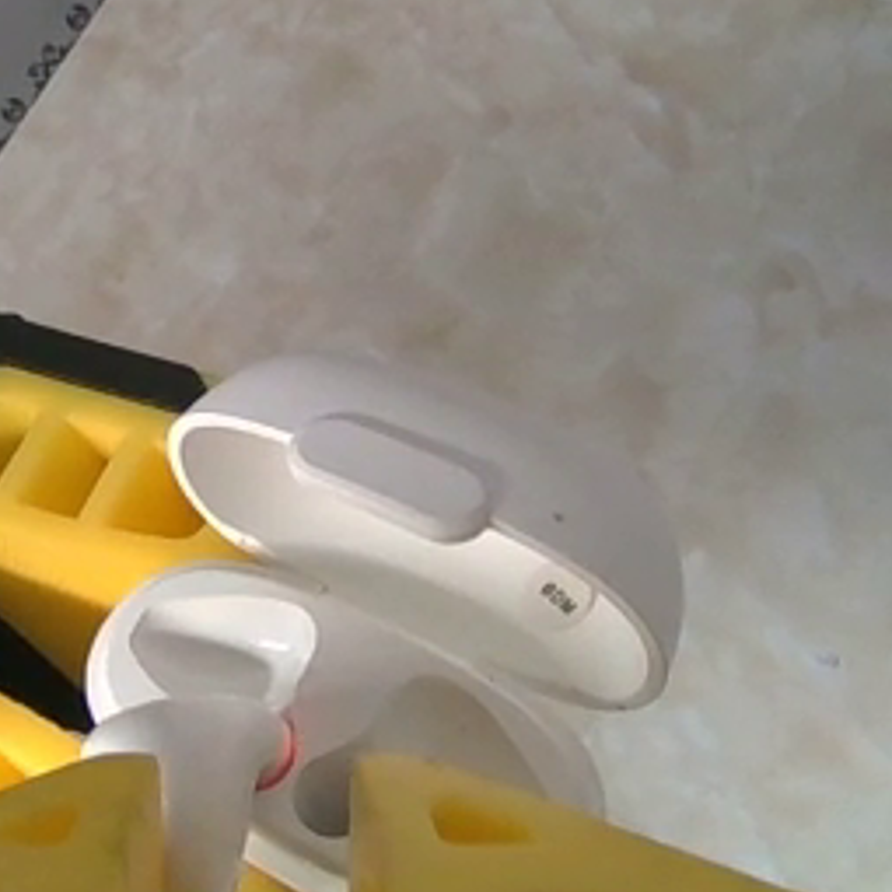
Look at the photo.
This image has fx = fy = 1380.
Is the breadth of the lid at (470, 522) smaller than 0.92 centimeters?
nope
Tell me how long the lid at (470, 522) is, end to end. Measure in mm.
about 42 millimeters
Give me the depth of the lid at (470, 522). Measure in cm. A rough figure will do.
about 10 centimeters
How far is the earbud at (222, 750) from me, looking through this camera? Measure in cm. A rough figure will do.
about 10 centimeters
